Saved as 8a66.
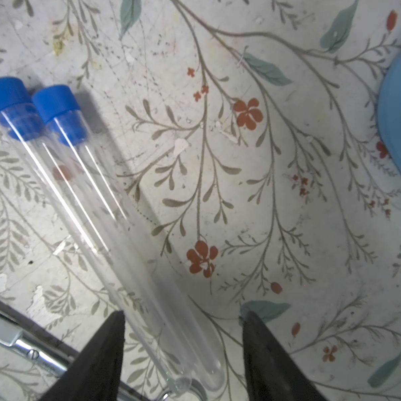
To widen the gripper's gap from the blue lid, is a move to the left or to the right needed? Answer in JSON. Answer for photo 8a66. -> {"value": "right"}
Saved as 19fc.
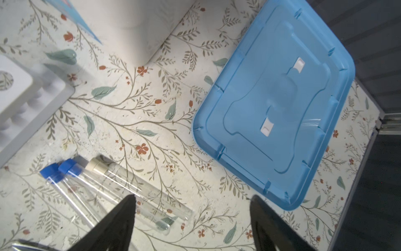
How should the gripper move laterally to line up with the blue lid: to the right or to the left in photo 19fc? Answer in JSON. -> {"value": "right"}
